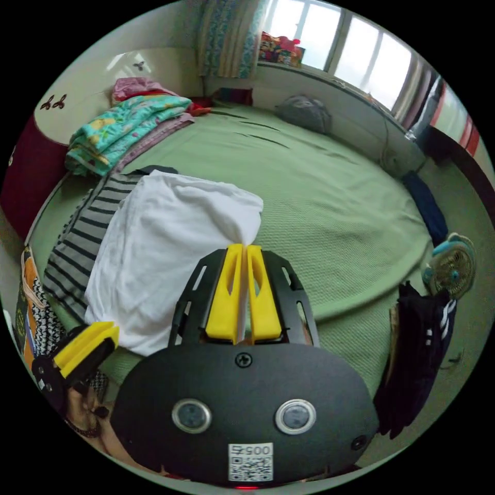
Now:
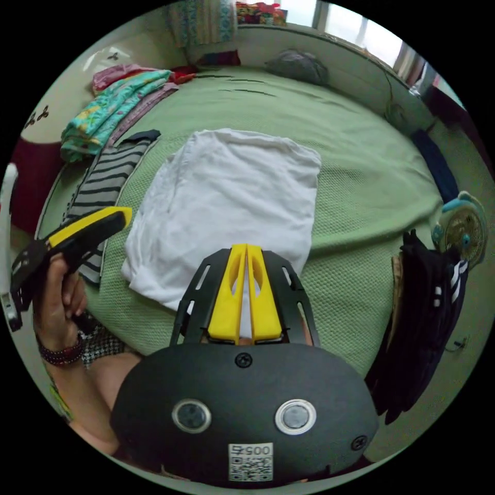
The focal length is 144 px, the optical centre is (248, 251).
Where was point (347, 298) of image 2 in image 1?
[354, 351]
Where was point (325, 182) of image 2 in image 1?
[335, 246]
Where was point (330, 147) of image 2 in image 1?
[339, 208]
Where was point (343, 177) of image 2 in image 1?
[351, 240]
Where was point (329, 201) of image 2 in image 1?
[341, 266]
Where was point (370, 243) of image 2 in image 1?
[373, 301]
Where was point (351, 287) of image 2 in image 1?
[357, 342]
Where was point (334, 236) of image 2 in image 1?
[346, 300]
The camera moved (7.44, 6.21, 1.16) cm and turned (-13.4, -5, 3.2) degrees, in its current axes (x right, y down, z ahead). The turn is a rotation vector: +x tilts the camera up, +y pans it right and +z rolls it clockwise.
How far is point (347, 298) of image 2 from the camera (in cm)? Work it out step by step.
Same point in image 1: (354, 351)
Lens distortion: too large to triangulate
Depth by eye ~ 23.5 cm
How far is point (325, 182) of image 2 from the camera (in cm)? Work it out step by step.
Same point in image 1: (335, 246)
Lens distortion: too large to triangulate
Depth by eye ~ 28.4 cm
